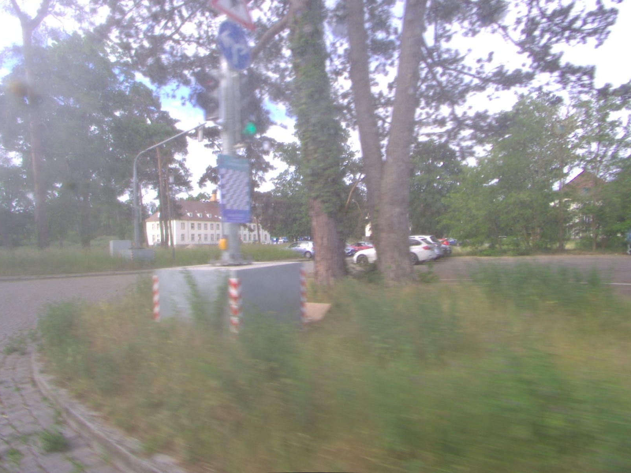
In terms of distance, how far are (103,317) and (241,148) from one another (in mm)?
3329

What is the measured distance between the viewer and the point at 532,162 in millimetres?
24799

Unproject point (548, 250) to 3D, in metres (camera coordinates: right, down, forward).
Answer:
(16.16, 0.95, 26.98)

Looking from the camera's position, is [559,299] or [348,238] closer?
[559,299]

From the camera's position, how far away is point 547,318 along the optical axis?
16.1ft

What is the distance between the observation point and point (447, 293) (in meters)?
6.81

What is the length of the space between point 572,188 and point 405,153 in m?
23.1

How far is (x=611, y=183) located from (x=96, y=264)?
96.7 feet

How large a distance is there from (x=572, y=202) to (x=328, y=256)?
21721 millimetres

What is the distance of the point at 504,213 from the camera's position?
2707 centimetres

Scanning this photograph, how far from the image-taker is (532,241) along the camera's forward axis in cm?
2455

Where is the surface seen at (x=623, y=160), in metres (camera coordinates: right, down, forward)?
(17.61, -4.18, 22.42)

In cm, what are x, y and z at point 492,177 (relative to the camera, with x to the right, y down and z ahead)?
(1087, -350, 2402)

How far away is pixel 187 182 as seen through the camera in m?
72.2

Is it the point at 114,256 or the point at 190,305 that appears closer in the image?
the point at 190,305

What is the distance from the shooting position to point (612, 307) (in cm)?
536

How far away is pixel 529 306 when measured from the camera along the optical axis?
17.0 feet

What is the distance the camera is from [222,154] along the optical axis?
5.07 metres

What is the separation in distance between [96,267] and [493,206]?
977 inches

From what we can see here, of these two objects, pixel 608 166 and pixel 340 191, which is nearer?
pixel 340 191

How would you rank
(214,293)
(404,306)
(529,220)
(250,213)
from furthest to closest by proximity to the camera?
(529,220) > (250,213) > (404,306) > (214,293)

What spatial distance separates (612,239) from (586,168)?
468 cm

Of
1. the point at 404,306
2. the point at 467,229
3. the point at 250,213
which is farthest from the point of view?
the point at 467,229
